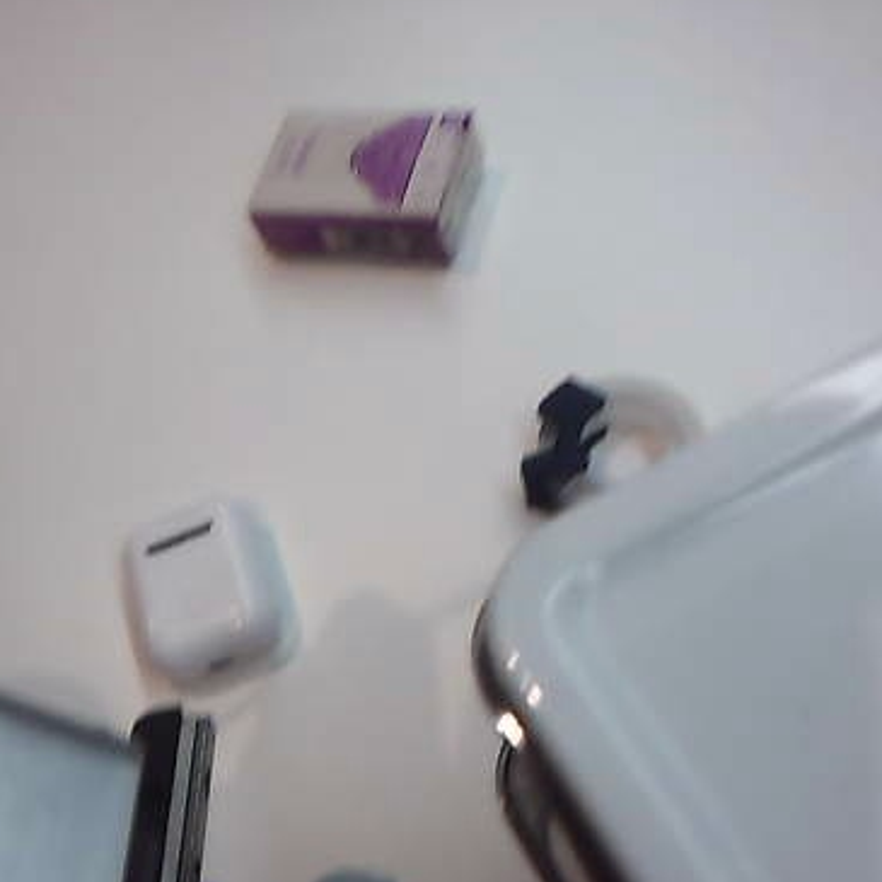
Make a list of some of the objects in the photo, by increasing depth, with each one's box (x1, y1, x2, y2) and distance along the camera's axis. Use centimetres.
1. black plastic clip: [520, 377, 609, 512], 32.8 cm
2. white tape roll: [582, 377, 703, 493], 33.2 cm
3. purple and white box: [249, 111, 481, 263], 38.6 cm

